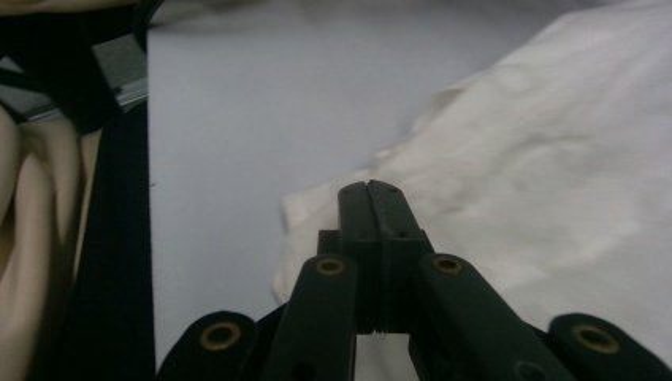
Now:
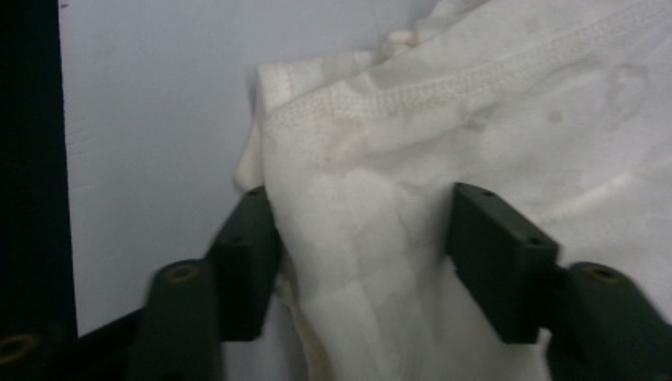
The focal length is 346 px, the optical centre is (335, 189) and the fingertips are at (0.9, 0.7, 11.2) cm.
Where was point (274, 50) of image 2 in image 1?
[298, 183]
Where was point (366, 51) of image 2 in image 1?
[365, 169]
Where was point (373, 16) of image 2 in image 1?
[370, 142]
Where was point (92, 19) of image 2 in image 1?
[171, 189]
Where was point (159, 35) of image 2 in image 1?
[215, 190]
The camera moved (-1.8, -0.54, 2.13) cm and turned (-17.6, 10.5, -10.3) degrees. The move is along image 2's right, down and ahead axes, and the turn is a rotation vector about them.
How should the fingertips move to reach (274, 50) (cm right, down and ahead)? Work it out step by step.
Match in image 1: (298, 183)
Lens distortion: small
With the camera's turn undone = (298, 183) rotated by (17.6, -10.5, 10.3) degrees = (240, 57)
Parallax in x = 240 − 274 = -34 px
Pixels from centre = 240 − 335 = -95 px
Depth = (focal length × move right − pixels from centre × move ahead) ÷ parallax = (346 × (-1.8) − (-95) × 2.13) ÷ (-34) = (-622.8 − (-202.35)) ÷ (-34) = -420.45 ÷ (-34) = 12.4 cm
Right of the camera = (x − centre x) × depth ÷ focal length = (274 − 335) × 12.4 ÷ 346 = -2.2 cm
Down from the camera = (y − centre y) × depth ÷ focal length = (50 − 189) × 12.4 ÷ 346 = -5.0 cm
From the fingertips = (right, down, depth) − fingertips = (-2.2, -5.0, 12.4) − (0.9, 0.7, 11.2) = (-3.1, -5.7, 1.2) cm
Would the fingertips close on that exact spot? no
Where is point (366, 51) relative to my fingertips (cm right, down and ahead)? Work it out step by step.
Match in image 1: (365, 169)
Lens distortion: small
With the camera's turn undone = (365, 169) rotated by (17.6, -10.5, 10.3) degrees = (315, 57)
Parallax in x = 315 − 366 = -51 px
Pixels from centre = 315 − 335 = -20 px
Depth = (focal length × move right − pixels from centre × move ahead) ÷ parallax = (346 × (-1.8) − (-20) × 2.13) ÷ (-51) = (-622.8 − (-42.6)) ÷ (-51) = -580.2 ÷ (-51) = 11.4 cm
Right of the camera = (x − centre x) × depth ÷ focal length = (366 − 335) × 11.4 ÷ 346 = 1.0 cm
Down from the camera = (y − centre y) × depth ÷ focal length = (51 − 189) × 11.4 ÷ 346 = -4.5 cm
From the fingertips = (right, down, depth) − fingertips = (1.0, -4.5, 11.4) − (0.9, 0.7, 11.2) = (0.1, -5.2, 0.2) cm
Would the fingertips close on that exact spot? no
